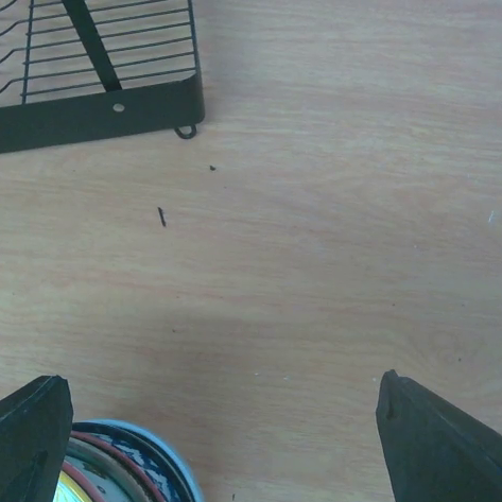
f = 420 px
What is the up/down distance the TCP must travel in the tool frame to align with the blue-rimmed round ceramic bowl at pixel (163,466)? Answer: Down by 10.3 cm.
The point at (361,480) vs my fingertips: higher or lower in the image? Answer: Lower.
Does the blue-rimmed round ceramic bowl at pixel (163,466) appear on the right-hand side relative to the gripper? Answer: Nope.
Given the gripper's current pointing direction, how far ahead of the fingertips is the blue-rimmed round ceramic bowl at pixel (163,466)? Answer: 5.9 cm.
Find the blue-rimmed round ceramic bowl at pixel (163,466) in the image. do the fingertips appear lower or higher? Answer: Higher.
